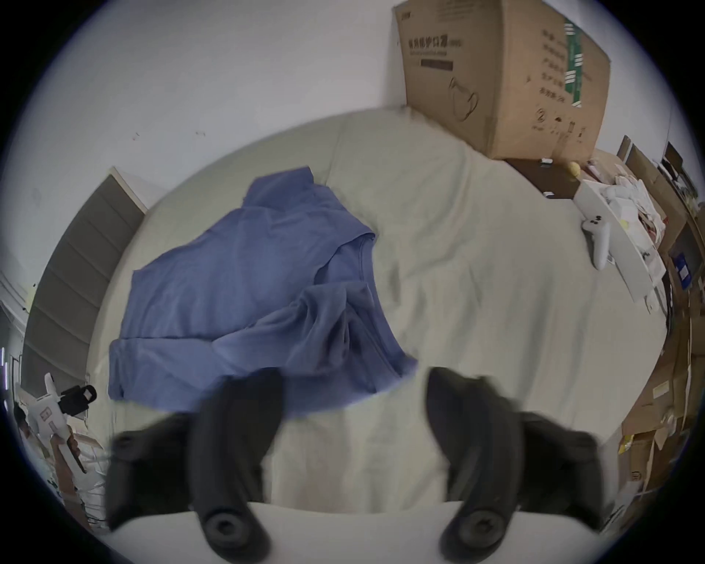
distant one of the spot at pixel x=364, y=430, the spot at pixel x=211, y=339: the spot at pixel x=211, y=339
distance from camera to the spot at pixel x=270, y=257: 302 millimetres
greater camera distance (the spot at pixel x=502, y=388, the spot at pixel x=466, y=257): the spot at pixel x=466, y=257
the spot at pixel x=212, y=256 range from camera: 338 millimetres
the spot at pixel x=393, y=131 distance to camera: 497 millimetres
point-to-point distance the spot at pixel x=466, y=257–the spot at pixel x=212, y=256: 428 millimetres
